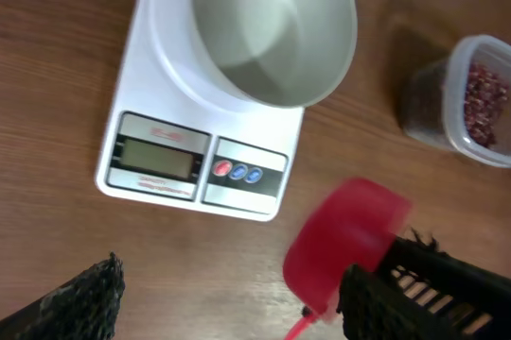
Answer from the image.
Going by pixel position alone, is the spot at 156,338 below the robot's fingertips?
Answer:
Yes.
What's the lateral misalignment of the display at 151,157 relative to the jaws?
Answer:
63 millimetres to the left.
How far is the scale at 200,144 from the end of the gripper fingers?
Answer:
Approximately 157 millimetres.
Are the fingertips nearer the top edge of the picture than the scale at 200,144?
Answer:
No.
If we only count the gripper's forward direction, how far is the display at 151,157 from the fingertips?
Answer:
Approximately 138 millimetres.
